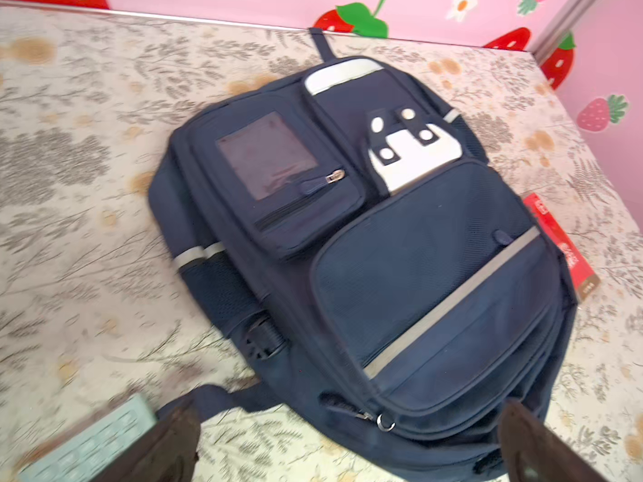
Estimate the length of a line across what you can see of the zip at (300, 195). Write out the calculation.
Actual size ≈ 10.2 cm
Edges: (255, 228), (338, 169)
Apparent size = √((338 - 255)² + (228 - 169)²) = 102 px
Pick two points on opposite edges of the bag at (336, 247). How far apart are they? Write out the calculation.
Actual size ≈ 42.8 cm
Edges: (149, 190), (572, 319)
Apparent size = √((572 - 149)² + (319 - 190)²) = 442 px
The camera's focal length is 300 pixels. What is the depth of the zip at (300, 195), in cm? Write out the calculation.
Distance from the camera = focal length × actual size / apparent size = 300 × 10.2 / 102 = 30.0 cm
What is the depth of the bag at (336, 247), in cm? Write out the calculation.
Distance from the camera = focal length × actual size / apparent size = 300 × 42.8 / 442 = 29.0 cm
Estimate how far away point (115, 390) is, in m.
0.255
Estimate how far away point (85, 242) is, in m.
0.289
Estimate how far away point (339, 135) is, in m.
0.336
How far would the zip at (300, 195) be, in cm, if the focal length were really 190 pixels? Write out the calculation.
Distance from the camera = focal length × actual size / apparent size = 190 × 10.2 / 102 = 19.0 cm
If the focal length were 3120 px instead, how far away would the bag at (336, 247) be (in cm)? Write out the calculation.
Distance from the camera = focal length × actual size / apparent size = 3120 × 42.8 / 442 = 302.1 cm
